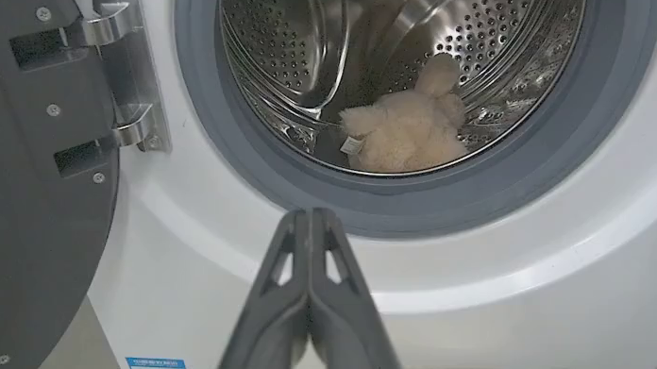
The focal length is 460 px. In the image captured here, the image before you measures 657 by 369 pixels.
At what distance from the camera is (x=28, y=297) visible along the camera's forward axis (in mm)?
322

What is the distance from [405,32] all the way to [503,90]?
0.175 meters

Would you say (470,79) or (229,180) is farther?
(470,79)

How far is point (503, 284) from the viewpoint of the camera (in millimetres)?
443

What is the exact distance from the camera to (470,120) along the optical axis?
672 millimetres

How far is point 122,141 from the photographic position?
33.7 centimetres

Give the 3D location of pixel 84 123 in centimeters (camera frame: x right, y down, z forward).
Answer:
(-16.3, -4.0, 30.1)

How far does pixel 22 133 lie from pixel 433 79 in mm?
500

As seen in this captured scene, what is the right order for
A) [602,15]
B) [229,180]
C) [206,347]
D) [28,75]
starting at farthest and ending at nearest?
[206,347] > [229,180] > [602,15] > [28,75]

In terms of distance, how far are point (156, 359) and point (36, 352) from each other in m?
0.192

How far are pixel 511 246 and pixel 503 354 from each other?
0.453 feet

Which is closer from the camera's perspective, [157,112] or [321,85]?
[157,112]

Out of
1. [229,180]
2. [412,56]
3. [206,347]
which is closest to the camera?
[229,180]

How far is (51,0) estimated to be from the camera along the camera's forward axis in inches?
10.25

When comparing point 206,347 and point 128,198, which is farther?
point 206,347

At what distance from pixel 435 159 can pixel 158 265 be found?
0.326 meters

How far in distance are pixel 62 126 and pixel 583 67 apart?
387 millimetres

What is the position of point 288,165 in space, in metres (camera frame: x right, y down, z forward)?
(-0.040, -0.017, 0.436)

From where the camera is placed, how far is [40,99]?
0.276 meters

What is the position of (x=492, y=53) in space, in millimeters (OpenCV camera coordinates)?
(252, -204, 723)

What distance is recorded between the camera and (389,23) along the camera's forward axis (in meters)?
0.707

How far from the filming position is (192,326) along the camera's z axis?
0.483 metres

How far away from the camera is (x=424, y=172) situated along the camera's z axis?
488 mm
